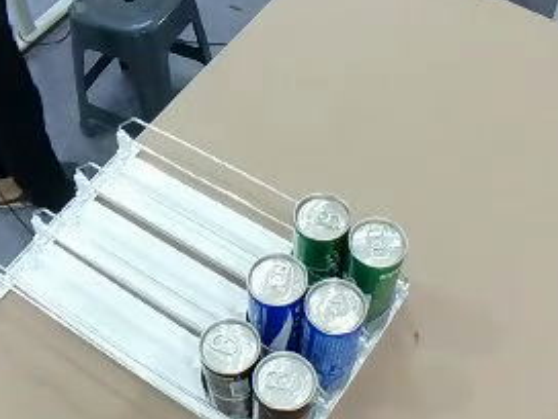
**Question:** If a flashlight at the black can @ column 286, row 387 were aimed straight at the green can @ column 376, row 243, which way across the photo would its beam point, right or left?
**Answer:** Right.

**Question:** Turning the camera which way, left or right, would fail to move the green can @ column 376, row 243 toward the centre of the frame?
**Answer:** Left.

